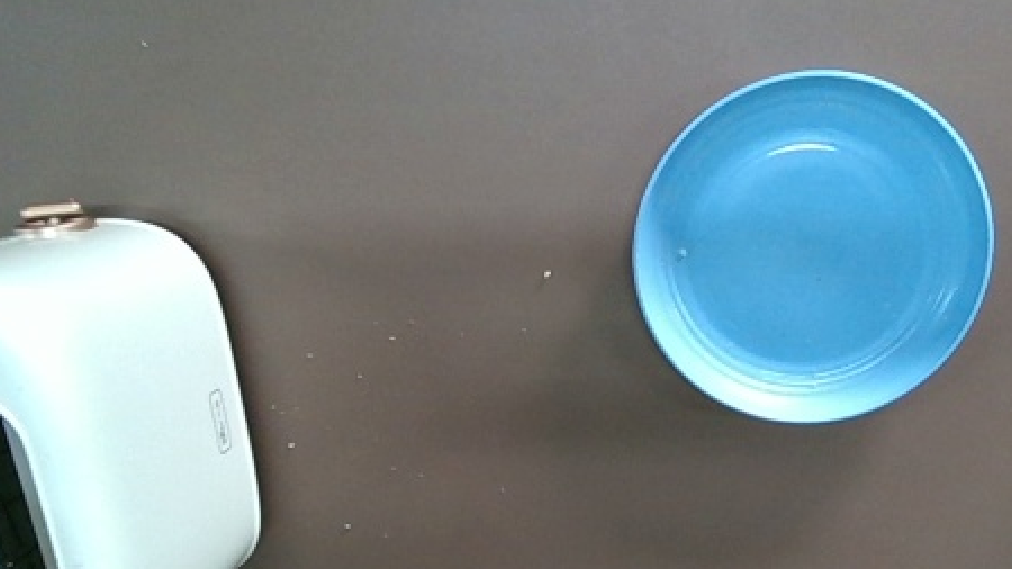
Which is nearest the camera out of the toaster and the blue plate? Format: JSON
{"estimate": "toaster"}
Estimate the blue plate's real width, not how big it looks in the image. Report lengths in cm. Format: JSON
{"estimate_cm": 19.7}
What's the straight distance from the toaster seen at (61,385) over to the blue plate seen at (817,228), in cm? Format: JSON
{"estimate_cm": 38.6}
